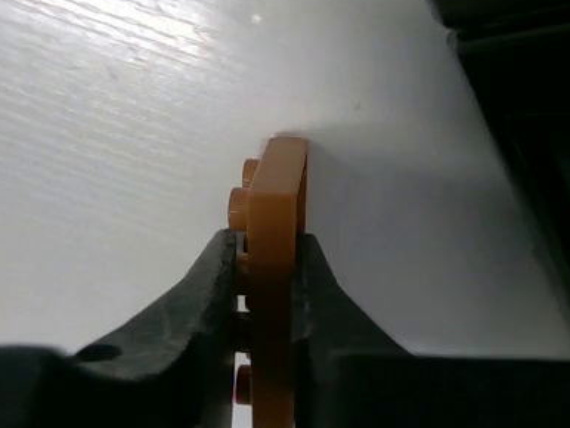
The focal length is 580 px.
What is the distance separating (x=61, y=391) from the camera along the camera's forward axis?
42 mm

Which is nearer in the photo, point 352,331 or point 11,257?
point 352,331

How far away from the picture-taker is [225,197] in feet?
0.474

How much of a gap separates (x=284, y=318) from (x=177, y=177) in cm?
4.6

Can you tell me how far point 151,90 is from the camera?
5.24 inches

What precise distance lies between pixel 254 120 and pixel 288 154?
14 mm

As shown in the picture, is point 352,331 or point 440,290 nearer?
point 352,331

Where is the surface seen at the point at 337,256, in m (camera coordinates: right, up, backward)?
(0.013, -0.011, -0.149)

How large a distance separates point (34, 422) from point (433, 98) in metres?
0.109

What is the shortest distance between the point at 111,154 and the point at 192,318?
65mm

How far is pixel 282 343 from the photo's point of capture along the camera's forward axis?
0.402ft

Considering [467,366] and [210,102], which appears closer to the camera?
[467,366]

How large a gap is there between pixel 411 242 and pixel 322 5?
2.42 inches

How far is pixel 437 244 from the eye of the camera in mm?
144

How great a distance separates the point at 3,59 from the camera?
13.3 centimetres

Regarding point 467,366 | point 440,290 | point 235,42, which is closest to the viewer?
point 467,366

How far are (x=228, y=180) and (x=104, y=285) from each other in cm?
4.9

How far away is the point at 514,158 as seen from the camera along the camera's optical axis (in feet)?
0.334

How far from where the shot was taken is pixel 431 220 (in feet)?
0.463

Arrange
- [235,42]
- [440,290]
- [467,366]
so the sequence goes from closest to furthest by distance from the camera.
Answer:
[467,366] < [235,42] < [440,290]

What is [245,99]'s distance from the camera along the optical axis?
132mm

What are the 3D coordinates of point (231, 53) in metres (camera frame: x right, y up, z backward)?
(-0.012, 0.036, -0.127)

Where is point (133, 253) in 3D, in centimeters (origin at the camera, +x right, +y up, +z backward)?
(-4.0, -1.0, -15.5)
